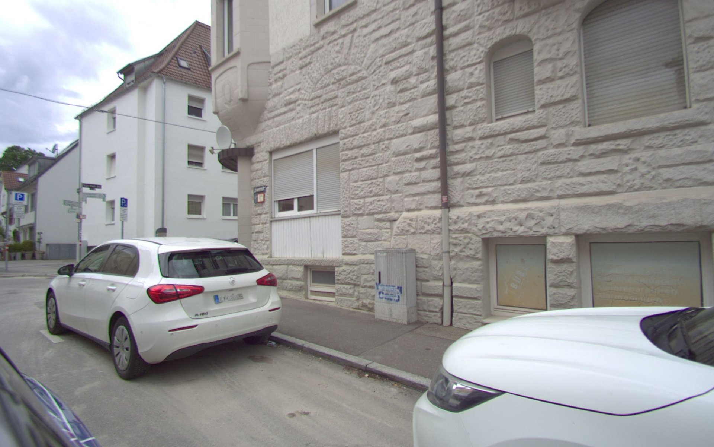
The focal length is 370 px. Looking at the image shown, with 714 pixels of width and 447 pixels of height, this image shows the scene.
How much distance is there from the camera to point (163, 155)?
64.9 ft

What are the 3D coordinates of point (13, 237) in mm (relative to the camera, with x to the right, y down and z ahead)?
(-30128, 1358, 33129)

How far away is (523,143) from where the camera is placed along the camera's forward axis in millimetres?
4894

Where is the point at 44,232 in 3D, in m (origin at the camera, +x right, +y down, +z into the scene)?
(-24.77, 0.77, 29.94)

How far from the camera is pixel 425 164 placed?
5.85 meters

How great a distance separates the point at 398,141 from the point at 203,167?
18.0 metres

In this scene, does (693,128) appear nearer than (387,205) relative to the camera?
Yes

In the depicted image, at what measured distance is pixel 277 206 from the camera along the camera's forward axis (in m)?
8.55

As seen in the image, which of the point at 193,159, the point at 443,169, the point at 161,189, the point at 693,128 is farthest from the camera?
the point at 193,159

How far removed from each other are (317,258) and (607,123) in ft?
17.0

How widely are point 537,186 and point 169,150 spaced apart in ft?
65.1

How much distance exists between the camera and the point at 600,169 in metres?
4.35

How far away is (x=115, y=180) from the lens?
22.2 m

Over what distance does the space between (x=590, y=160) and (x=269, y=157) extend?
6.40 meters

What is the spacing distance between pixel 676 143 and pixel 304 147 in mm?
6021

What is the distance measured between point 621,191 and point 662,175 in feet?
1.27

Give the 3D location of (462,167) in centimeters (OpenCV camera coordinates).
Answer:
(164, -79, 548)

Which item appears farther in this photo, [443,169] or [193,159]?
[193,159]

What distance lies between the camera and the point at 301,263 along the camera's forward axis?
25.0ft

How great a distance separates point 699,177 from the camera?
3.80 meters

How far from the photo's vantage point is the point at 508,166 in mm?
5021

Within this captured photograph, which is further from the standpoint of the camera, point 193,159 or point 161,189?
point 193,159

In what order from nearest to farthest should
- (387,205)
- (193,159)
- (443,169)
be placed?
(443,169) < (387,205) < (193,159)
